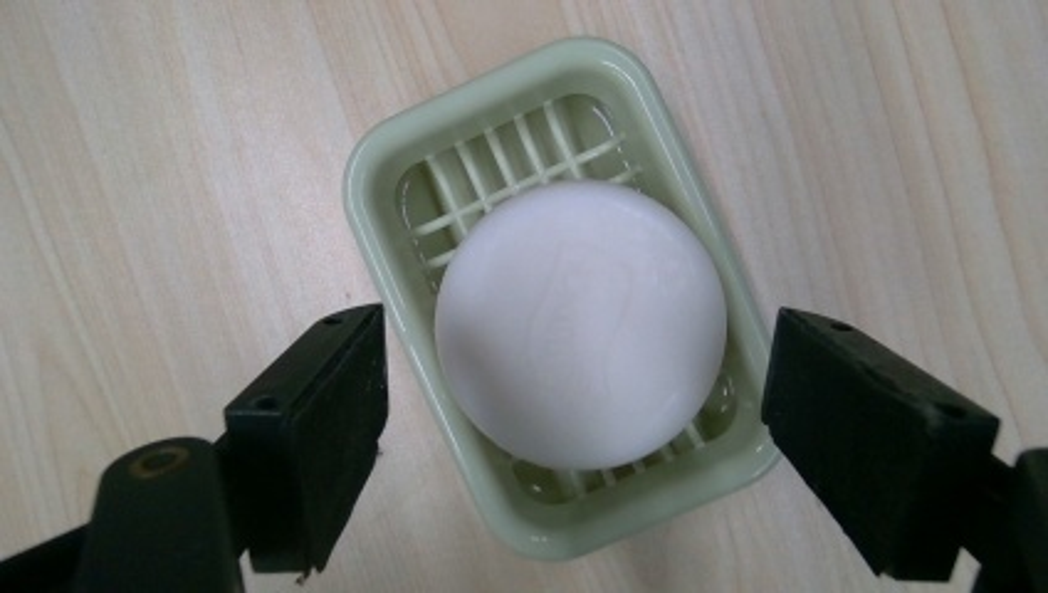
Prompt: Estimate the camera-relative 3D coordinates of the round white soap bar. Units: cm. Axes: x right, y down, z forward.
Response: (1.3, 0.5, 11.4)

